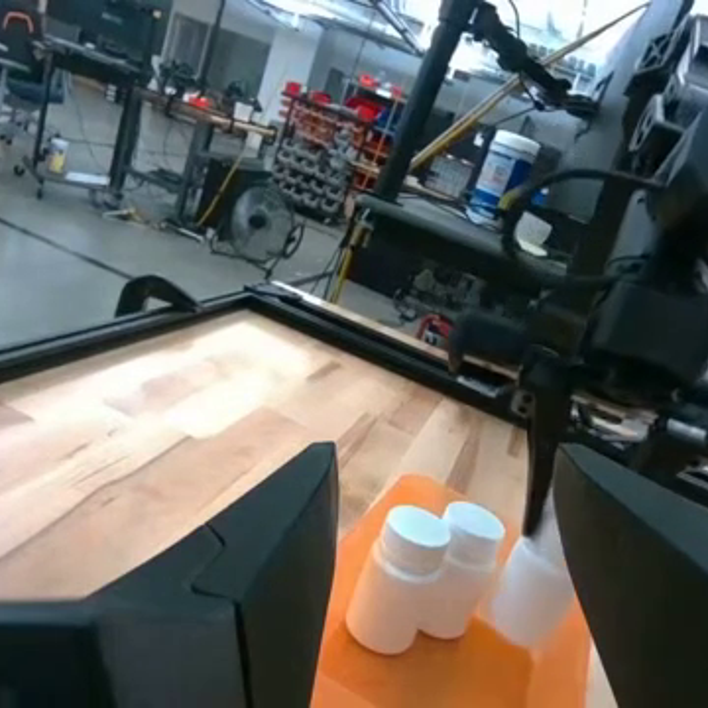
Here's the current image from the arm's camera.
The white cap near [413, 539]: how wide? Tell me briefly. I'd say 3.3 cm.
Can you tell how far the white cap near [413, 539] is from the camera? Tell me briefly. It's roughly 32.1 cm from the lens.
